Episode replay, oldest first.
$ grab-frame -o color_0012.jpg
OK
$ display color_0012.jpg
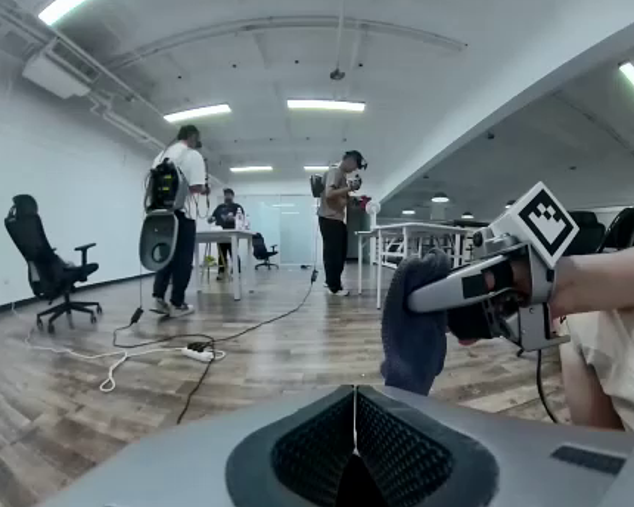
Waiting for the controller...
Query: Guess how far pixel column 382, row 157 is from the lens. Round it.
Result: Looks like 17 feet.
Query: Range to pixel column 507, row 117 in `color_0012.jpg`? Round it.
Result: 7 feet.
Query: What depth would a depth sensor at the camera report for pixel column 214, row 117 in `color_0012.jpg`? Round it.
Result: The camera is 13 feet from pixel column 214, row 117 in `color_0012.jpg`.
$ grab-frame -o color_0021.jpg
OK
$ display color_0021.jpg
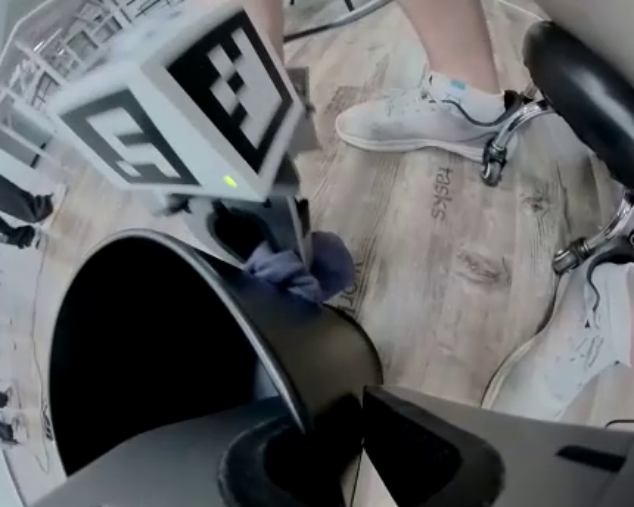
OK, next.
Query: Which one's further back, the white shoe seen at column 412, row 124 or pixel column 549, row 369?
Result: the white shoe seen at column 412, row 124
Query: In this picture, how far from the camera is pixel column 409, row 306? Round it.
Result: About 1 foot.
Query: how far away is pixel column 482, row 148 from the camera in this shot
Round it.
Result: Close to 1 foot.
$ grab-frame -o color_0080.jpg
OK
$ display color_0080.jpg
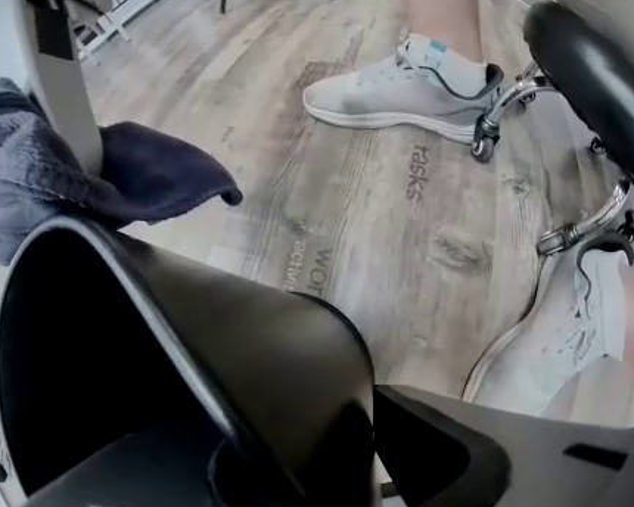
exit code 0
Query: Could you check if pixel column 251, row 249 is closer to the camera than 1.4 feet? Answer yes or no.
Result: Yes
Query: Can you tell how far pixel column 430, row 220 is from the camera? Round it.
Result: Maybe 1 foot.
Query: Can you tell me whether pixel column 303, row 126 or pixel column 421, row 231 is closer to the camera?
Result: It's pixel column 421, row 231.
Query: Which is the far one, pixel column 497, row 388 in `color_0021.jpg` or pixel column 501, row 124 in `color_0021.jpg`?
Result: Pixel column 501, row 124 in `color_0021.jpg` is more distant.
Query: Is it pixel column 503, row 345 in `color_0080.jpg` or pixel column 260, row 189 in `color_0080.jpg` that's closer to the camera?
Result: Pixel column 503, row 345 in `color_0080.jpg` is nearer.
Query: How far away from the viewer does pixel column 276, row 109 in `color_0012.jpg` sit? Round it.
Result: It's about 12 feet away.
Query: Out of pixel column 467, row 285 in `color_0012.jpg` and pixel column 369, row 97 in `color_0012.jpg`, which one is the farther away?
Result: Pixel column 369, row 97 in `color_0012.jpg`, it's more distant.
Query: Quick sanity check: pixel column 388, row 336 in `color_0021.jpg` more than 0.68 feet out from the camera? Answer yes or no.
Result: Yes
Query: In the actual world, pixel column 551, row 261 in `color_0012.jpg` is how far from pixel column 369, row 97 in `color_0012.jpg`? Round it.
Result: ~13 feet
